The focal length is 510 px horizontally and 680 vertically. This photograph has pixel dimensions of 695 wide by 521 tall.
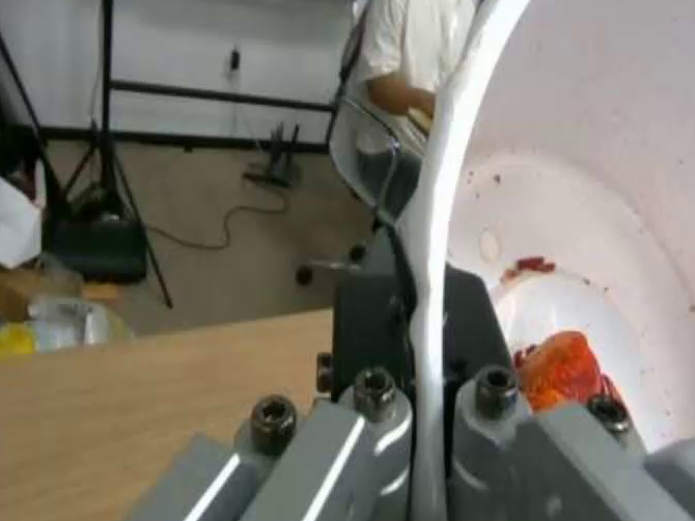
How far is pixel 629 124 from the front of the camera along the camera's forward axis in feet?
0.720

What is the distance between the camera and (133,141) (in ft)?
9.114

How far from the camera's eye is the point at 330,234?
2785 mm

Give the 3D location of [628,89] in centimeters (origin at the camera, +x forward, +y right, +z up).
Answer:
(21.2, 11.9, 5.4)

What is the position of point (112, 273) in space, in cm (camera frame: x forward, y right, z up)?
(192.9, -89.1, -3.6)

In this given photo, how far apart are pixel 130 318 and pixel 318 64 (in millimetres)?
1735

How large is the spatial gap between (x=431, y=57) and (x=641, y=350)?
170.3cm

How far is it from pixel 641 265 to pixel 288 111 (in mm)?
2997

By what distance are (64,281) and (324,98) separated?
73.66 inches

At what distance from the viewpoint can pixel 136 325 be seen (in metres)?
1.864

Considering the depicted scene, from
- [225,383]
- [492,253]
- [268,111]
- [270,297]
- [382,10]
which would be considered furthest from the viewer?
[268,111]

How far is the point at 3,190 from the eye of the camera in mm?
1630

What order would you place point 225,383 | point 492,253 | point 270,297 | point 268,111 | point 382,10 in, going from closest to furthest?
point 492,253, point 225,383, point 382,10, point 270,297, point 268,111

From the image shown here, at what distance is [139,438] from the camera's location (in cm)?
51.2

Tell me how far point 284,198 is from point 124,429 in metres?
2.440

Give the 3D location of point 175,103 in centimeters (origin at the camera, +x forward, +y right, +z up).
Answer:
(279.7, -94.2, 65.0)

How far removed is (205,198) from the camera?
2.663 meters

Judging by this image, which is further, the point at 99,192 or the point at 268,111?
the point at 268,111

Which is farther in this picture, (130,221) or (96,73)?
(96,73)

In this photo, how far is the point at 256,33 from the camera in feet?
9.333

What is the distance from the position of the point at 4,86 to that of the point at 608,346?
287.5cm

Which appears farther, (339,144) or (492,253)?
(339,144)

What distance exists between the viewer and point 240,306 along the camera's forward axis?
84.23 inches
